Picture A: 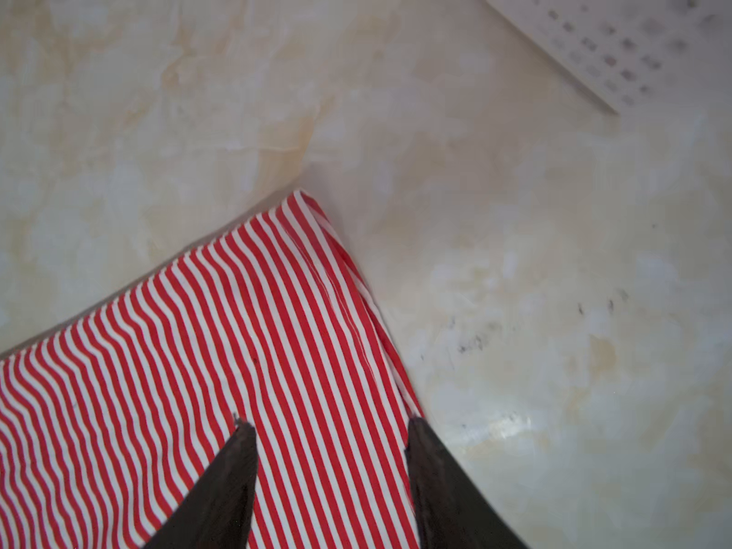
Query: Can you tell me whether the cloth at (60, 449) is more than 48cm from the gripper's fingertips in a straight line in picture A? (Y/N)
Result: N
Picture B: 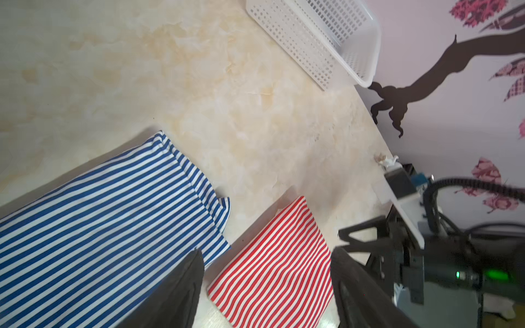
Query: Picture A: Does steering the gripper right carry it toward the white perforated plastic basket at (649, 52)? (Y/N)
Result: Y
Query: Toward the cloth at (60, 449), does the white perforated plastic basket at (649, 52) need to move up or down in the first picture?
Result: down
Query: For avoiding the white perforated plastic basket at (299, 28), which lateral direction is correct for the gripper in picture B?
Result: left
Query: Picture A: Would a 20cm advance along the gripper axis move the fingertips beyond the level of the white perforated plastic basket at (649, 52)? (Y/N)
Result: Y
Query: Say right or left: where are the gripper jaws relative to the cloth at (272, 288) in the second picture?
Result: left
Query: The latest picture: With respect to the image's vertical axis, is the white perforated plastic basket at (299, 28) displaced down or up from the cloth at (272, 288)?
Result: up
